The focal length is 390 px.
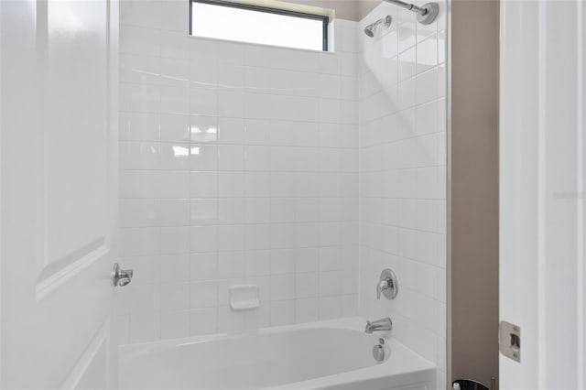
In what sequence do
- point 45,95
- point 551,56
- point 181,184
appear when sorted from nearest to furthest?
point 551,56
point 45,95
point 181,184

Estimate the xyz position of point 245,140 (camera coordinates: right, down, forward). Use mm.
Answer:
(-259, -300, 2156)

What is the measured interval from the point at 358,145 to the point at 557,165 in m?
1.95

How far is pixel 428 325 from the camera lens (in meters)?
1.73

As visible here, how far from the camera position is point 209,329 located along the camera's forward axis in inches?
83.1

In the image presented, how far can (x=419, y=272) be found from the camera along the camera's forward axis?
1.79 metres

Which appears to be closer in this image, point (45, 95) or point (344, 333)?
point (45, 95)

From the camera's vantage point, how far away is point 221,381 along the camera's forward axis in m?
2.04

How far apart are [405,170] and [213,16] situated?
53.4 inches

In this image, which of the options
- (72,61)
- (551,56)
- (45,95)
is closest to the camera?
(551,56)

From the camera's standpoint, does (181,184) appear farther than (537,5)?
Yes

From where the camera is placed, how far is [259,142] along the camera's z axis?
7.15ft

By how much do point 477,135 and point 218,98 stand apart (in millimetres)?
1291

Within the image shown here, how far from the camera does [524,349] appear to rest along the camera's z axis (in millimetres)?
472

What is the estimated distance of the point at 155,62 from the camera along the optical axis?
2012 millimetres

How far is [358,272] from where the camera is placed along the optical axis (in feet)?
7.80

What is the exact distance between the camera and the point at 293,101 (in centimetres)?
224

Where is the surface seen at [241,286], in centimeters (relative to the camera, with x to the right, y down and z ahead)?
(-28, 50, 215)

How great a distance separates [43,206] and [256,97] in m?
1.72

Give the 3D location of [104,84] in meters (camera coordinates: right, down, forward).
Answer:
(-0.44, -0.26, 0.92)

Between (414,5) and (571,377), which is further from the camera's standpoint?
(414,5)

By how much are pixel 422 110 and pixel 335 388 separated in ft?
4.05

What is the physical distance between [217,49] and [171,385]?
175 centimetres
